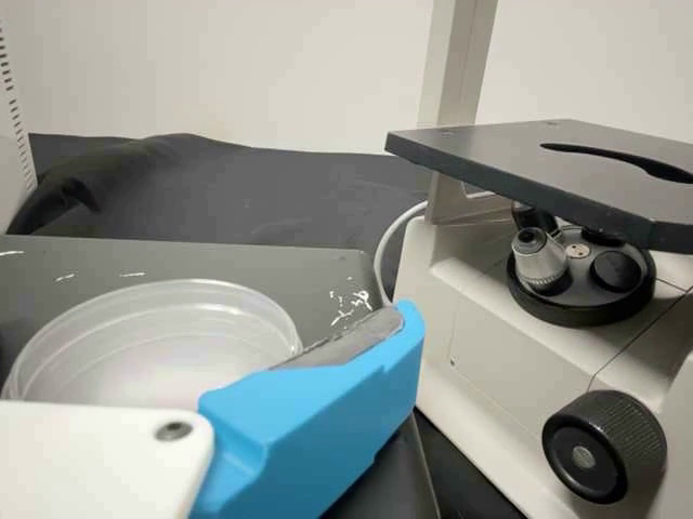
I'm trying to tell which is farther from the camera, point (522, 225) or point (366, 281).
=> Point (522, 225).
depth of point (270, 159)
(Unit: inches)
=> ~35.7 inches.
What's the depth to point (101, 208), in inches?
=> ~23.9 inches.
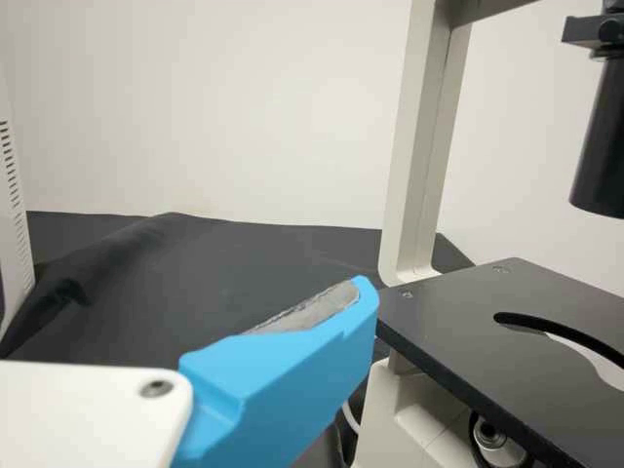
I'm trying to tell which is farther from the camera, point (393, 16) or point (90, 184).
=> Point (90, 184).
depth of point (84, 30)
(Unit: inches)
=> ~36.3 inches.
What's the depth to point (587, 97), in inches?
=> ~33.2 inches.
